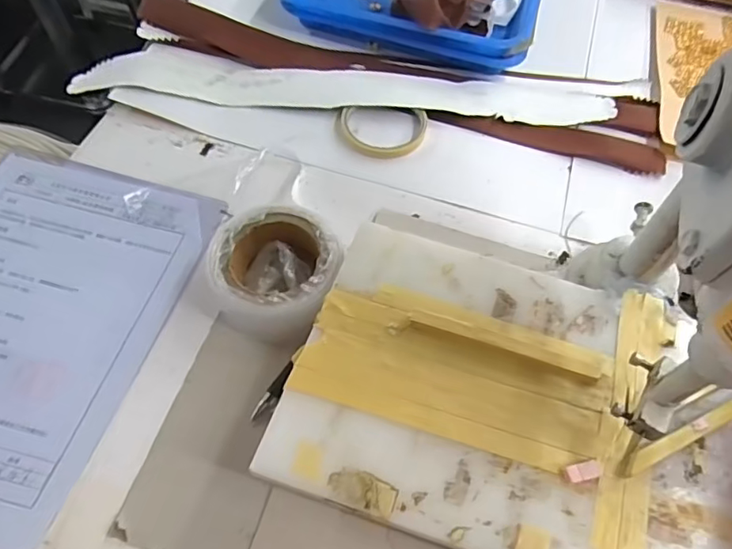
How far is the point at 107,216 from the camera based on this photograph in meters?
0.483

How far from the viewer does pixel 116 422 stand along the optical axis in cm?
39.6

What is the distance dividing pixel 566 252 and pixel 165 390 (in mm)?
355

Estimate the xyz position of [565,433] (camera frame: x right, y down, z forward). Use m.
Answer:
(0.128, 0.101, 0.336)

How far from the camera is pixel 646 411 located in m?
0.291

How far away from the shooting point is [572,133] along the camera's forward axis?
54.5 centimetres

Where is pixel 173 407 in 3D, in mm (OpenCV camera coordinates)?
(-141, 98, 403)

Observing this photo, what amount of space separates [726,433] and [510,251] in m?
0.217

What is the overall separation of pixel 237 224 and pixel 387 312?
144mm

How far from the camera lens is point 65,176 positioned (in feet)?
1.646

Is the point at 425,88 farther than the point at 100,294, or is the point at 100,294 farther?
the point at 425,88

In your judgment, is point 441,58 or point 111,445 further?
point 441,58

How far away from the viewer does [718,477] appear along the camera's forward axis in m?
0.322

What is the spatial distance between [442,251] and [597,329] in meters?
0.124

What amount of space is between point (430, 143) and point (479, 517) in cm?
35.6

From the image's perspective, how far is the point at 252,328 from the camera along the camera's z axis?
41.5cm

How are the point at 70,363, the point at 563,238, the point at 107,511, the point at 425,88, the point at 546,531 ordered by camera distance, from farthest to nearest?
1. the point at 425,88
2. the point at 563,238
3. the point at 70,363
4. the point at 107,511
5. the point at 546,531

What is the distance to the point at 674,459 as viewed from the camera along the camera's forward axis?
0.328 m

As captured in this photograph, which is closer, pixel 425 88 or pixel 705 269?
pixel 705 269

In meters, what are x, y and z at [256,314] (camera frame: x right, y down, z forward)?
(-0.080, 0.030, 0.402)

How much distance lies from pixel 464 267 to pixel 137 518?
282 millimetres

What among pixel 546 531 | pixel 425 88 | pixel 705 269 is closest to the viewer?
pixel 705 269

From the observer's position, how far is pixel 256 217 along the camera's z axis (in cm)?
43.8
